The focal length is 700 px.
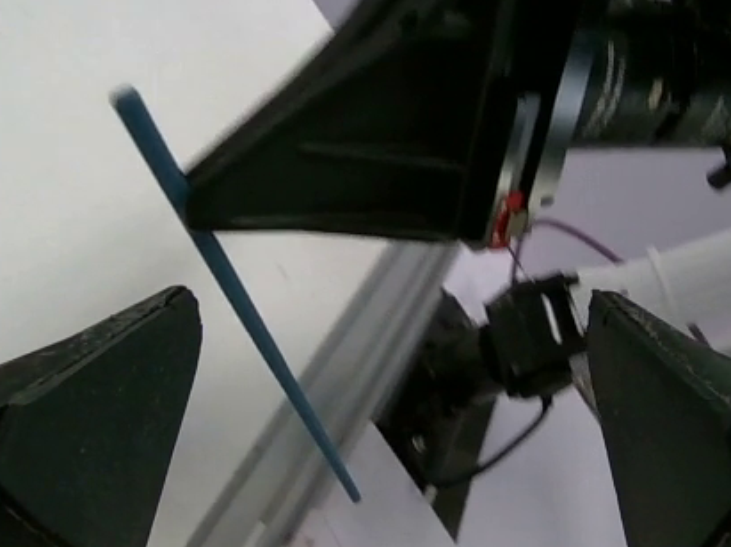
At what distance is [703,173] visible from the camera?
0.745 metres

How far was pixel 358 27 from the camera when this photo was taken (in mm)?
197

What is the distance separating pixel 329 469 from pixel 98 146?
251 mm

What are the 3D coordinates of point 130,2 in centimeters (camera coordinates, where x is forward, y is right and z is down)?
(49.9, -16.8, -19.5)

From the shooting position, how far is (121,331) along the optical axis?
118mm

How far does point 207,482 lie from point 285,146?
0.262m

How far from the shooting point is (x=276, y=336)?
0.486 metres

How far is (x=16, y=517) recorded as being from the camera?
0.089m

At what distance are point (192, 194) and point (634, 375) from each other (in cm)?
12.5

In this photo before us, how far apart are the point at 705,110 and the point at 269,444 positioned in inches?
12.65

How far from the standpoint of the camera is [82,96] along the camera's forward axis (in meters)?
0.432

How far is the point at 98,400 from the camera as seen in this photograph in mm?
108

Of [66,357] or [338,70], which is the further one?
[338,70]

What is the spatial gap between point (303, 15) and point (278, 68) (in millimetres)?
112

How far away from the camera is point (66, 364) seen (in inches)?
4.02

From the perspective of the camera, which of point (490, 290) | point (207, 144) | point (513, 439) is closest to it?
point (207, 144)

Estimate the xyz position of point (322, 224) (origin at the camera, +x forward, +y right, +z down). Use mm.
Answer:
(207, -12, -15)

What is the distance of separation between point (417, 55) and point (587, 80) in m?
0.054

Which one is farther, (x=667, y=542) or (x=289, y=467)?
(x=289, y=467)

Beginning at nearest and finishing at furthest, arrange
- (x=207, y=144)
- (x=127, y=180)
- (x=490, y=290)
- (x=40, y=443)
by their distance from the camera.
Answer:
1. (x=40, y=443)
2. (x=127, y=180)
3. (x=207, y=144)
4. (x=490, y=290)

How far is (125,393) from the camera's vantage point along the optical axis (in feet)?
0.386

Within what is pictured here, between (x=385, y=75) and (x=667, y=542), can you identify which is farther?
(x=385, y=75)

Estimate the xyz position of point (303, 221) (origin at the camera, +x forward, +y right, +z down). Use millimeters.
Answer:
(205, -18, -16)
